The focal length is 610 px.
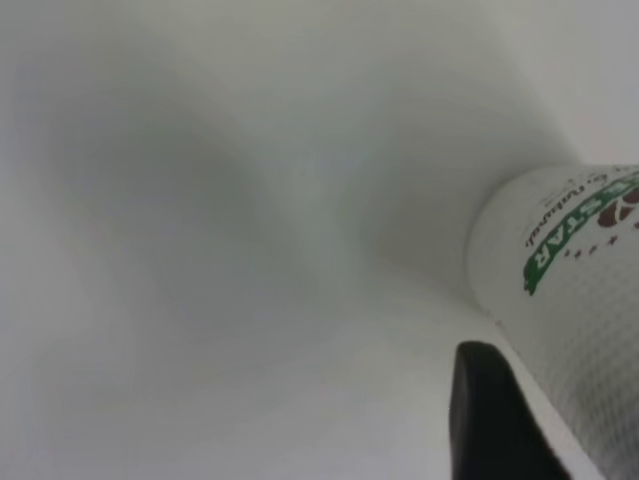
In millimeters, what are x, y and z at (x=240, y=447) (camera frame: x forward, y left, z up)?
(212, 30, -69)

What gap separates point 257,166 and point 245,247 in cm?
2.7

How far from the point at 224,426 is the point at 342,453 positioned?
44 millimetres

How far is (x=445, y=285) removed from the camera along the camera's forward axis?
0.726ft

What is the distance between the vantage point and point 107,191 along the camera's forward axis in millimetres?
193

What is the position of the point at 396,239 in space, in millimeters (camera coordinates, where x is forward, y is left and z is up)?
(215, -25, 3)

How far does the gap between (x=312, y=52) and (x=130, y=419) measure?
134 mm

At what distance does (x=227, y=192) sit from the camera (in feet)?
0.658

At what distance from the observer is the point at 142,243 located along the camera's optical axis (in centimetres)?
19.7

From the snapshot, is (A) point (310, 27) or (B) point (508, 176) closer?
(A) point (310, 27)

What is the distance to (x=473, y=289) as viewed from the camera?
0.212 meters

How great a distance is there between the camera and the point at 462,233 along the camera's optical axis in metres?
0.220

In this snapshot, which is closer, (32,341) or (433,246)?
(32,341)

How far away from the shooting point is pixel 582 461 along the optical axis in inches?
9.35

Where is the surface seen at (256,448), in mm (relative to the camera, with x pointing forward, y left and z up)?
(214, 24, -70)

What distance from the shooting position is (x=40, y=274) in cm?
19.1

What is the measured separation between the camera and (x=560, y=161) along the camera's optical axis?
224 mm

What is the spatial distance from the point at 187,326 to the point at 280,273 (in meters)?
0.035

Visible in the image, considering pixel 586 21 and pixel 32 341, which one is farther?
pixel 586 21

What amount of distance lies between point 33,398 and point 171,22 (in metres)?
0.126

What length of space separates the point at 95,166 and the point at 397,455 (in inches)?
5.71
